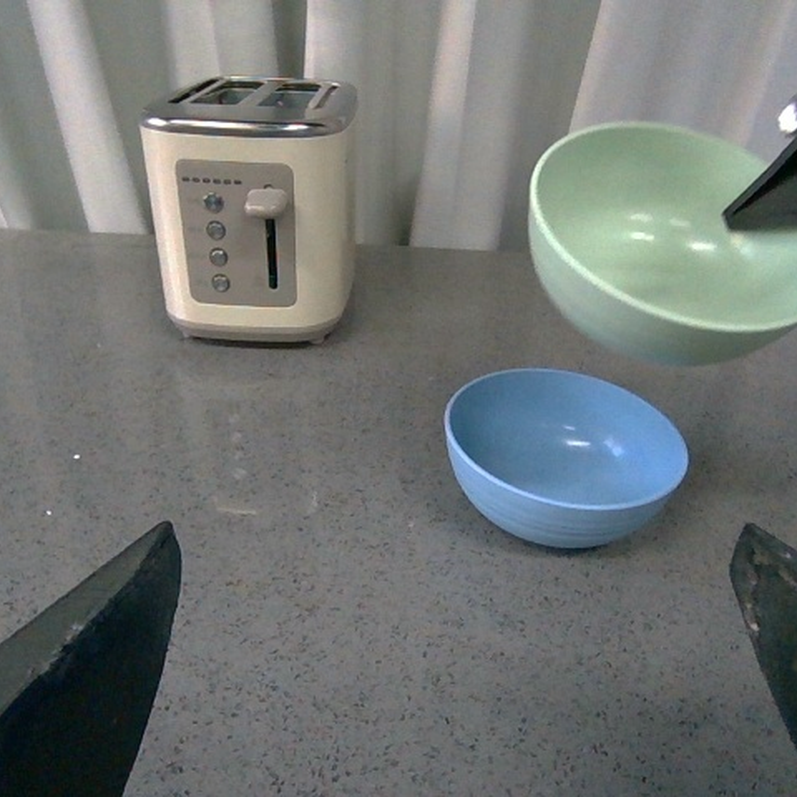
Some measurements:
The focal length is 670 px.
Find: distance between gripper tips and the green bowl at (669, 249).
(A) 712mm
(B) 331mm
(B)
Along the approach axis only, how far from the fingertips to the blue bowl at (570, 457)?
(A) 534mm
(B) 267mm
(B)
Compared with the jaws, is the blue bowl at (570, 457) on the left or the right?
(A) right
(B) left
(A)
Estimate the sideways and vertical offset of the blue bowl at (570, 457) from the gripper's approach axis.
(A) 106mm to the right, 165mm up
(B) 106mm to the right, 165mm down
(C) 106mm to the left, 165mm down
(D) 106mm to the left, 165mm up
(B)
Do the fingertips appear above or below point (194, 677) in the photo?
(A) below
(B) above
(B)
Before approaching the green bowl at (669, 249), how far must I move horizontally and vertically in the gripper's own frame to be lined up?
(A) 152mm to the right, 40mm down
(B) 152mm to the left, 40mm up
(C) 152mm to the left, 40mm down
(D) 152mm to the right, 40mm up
(A)
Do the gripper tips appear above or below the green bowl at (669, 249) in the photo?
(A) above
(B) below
(B)
